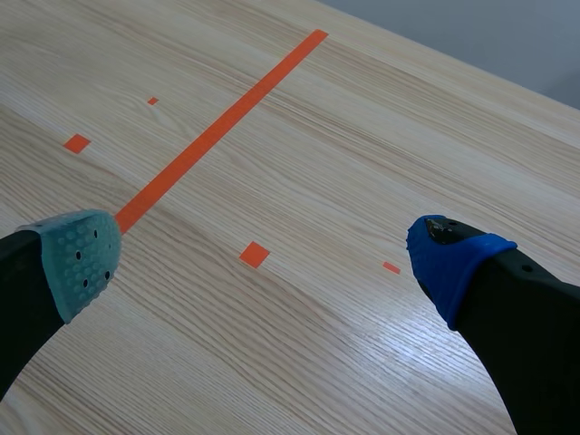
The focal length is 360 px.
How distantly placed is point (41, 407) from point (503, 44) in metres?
1.425

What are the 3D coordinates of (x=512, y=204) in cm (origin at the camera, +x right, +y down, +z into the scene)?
(22.5, -1.2, 36.5)

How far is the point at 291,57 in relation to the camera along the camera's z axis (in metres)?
0.449

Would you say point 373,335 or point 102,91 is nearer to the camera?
point 373,335

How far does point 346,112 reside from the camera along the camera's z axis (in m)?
0.408

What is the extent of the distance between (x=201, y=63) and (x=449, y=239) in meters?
0.413

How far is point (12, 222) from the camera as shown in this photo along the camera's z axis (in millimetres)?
301

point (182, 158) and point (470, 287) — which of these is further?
point (182, 158)

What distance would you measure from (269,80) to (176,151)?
0.148 metres

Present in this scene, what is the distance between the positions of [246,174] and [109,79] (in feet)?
0.675

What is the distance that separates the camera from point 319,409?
0.253m

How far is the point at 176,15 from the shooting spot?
0.470 m

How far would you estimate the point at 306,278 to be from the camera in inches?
11.91

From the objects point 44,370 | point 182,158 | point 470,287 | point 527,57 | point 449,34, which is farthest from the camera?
point 527,57

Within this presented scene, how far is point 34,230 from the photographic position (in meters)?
0.085

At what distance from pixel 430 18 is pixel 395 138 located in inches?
34.90

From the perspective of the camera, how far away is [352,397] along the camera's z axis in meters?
0.259

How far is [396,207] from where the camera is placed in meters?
0.349

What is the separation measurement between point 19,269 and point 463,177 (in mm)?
388

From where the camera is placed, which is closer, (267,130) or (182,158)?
(182,158)

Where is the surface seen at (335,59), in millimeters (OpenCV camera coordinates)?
(51, -202, 456)

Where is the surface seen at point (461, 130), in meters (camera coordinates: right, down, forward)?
(0.194, -0.099, 0.412)

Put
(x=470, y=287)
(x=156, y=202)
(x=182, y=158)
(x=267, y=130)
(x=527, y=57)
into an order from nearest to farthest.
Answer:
1. (x=470, y=287)
2. (x=156, y=202)
3. (x=182, y=158)
4. (x=267, y=130)
5. (x=527, y=57)
